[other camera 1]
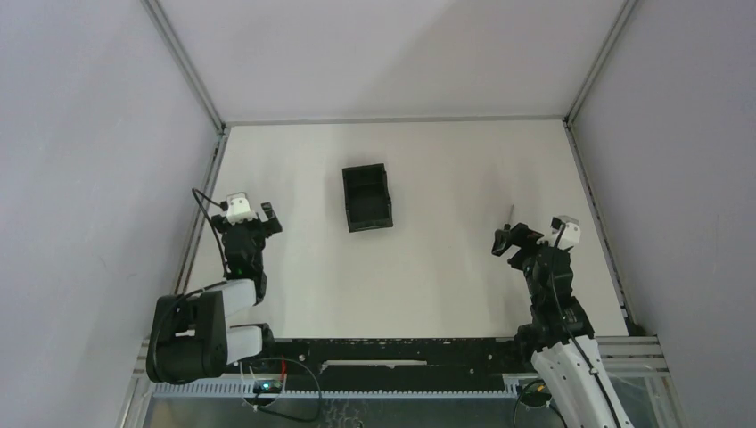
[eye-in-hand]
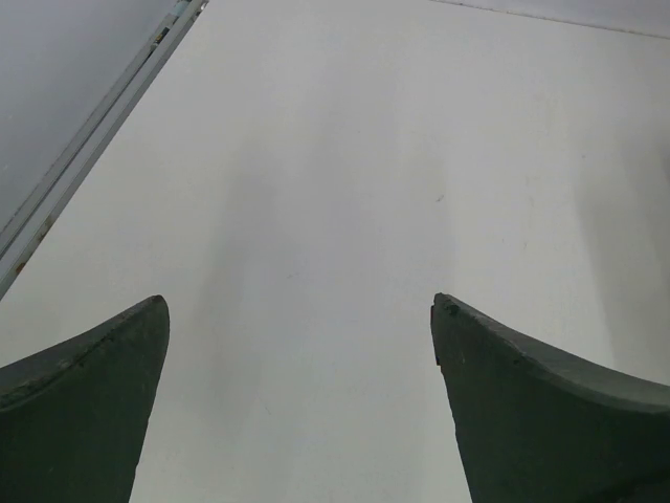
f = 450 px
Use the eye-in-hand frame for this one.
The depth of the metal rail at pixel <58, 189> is 12.5 inches.
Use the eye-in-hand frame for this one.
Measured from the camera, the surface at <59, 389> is 3.0 inches away.
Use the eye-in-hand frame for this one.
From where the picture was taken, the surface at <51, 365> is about 3.2 inches away.
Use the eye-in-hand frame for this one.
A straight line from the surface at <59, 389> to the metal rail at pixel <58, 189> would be 11.7 inches long.
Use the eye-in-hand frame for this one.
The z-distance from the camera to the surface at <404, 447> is 8.8 inches.
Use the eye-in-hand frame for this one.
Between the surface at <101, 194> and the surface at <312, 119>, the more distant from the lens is the surface at <312, 119>.
